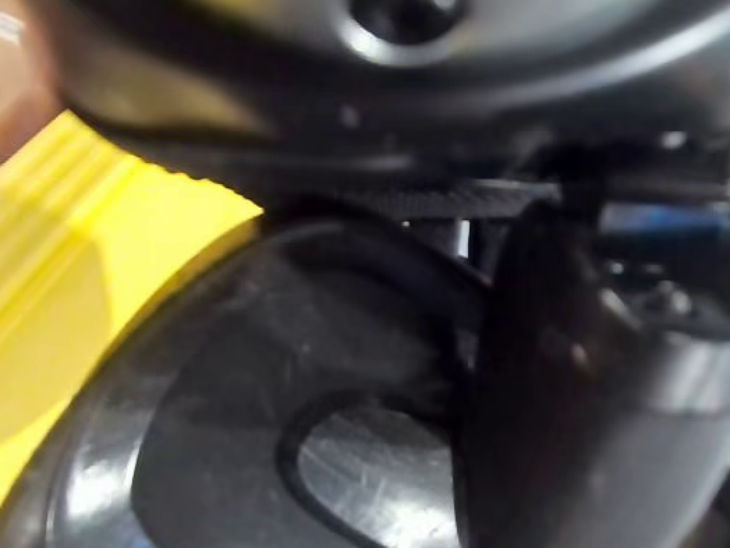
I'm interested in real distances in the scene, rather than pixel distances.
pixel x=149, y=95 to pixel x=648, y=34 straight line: 2.1 in
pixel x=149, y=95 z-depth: 2.0 in
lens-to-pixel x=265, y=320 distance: 3.3 in
